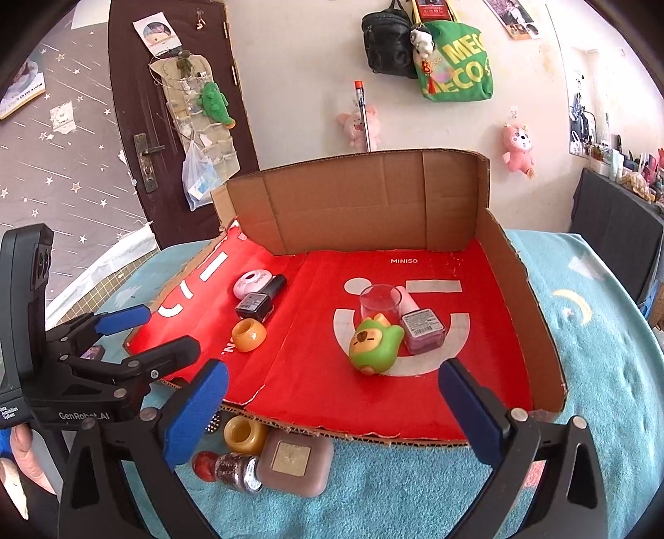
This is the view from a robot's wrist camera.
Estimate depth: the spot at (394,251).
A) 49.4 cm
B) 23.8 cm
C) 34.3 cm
C) 34.3 cm

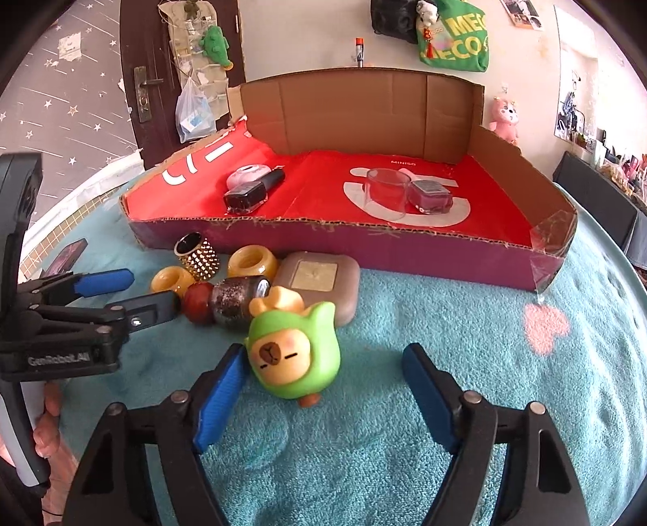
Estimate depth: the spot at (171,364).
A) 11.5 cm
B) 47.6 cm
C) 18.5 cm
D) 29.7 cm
A) 11.5 cm

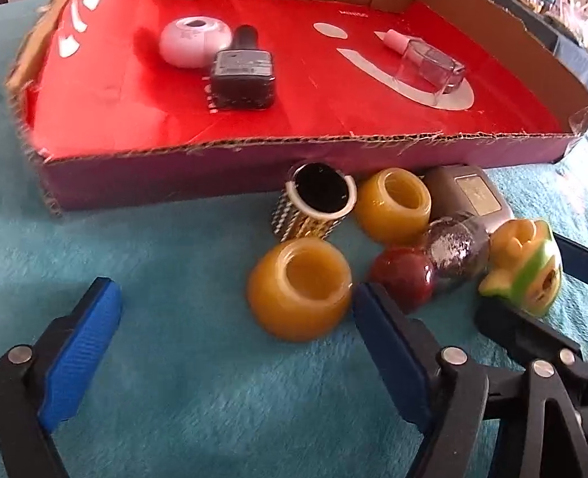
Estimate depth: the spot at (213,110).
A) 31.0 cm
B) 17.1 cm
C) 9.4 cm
B) 17.1 cm

